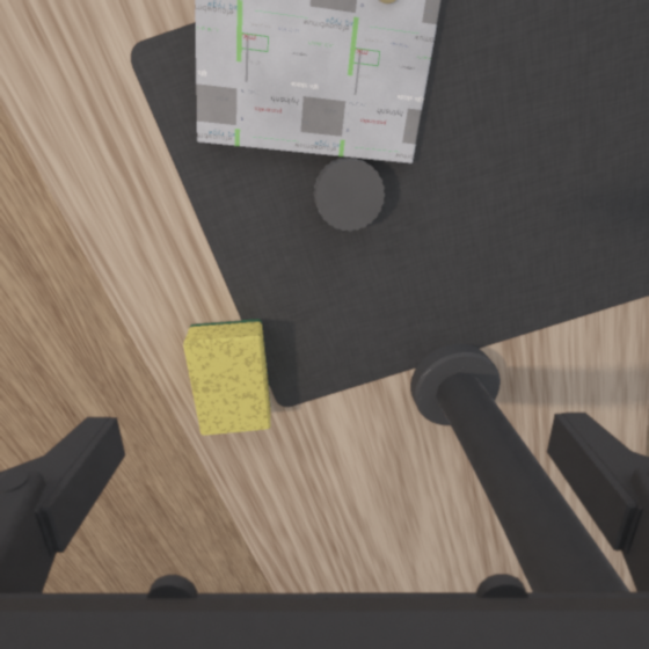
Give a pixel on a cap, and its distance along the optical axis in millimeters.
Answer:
(349, 194), 365 millimeters

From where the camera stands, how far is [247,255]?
1.308 ft

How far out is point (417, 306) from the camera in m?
0.438

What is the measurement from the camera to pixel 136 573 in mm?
1529

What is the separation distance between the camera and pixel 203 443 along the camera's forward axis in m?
0.483

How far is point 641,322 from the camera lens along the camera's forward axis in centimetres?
47.4

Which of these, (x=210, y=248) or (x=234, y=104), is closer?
(x=234, y=104)

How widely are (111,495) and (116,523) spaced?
11.8 centimetres

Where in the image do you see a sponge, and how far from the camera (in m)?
(228, 376), 0.407 m

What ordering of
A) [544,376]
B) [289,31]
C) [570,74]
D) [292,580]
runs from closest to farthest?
[289,31], [570,74], [544,376], [292,580]

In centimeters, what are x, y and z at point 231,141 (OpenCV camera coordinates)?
(-7.1, -13.9, 34.8)

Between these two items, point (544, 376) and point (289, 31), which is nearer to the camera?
point (289, 31)

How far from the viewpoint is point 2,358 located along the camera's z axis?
114.2 cm

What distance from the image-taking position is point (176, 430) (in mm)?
1293

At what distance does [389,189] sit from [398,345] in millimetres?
153

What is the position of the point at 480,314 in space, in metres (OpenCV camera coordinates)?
(0.153, -0.010, 0.449)

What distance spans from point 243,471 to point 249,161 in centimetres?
32.6

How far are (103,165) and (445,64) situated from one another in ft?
0.902

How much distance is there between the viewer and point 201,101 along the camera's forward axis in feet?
1.096
